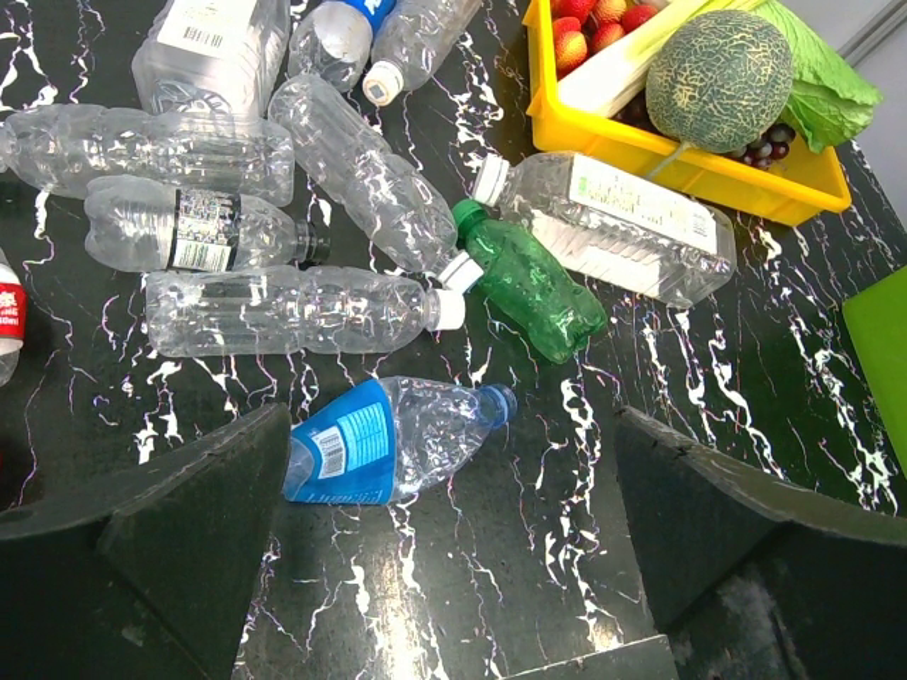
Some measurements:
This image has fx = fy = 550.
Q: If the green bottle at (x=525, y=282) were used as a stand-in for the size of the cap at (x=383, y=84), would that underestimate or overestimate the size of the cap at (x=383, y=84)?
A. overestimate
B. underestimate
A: A. overestimate
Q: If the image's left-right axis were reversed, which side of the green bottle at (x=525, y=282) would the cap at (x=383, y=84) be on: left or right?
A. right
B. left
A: A. right
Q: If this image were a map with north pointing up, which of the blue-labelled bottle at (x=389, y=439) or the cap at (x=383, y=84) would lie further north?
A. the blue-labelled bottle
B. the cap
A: B. the cap
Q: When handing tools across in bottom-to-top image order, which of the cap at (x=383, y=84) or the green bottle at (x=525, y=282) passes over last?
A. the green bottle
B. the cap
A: B. the cap
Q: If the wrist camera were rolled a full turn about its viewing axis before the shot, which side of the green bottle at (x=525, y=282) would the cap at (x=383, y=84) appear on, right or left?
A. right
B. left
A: B. left
